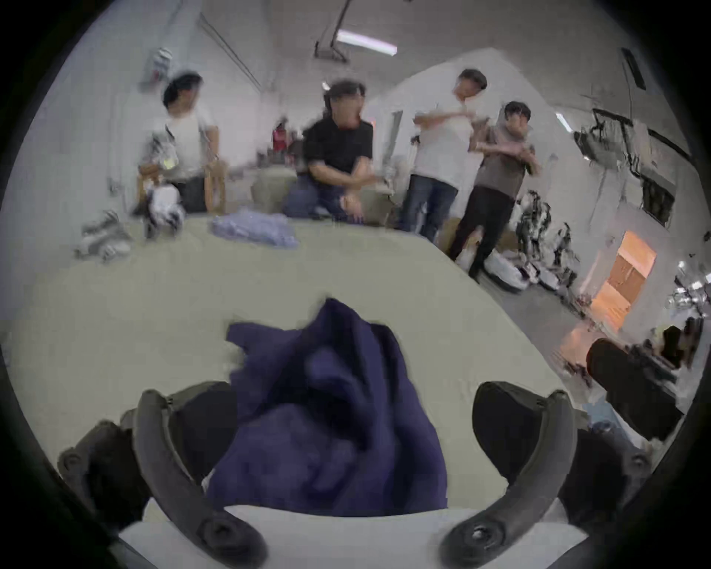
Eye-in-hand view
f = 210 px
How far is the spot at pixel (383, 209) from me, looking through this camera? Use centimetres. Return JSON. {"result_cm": 251.0}
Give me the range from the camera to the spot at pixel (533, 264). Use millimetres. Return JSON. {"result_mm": 2247}
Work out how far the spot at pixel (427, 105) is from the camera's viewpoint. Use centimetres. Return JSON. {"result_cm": 274.5}
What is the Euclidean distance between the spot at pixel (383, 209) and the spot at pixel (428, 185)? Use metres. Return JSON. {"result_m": 1.291}
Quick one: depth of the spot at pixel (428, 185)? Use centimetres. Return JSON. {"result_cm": 125.7}
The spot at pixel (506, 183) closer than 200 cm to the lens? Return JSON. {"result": true}
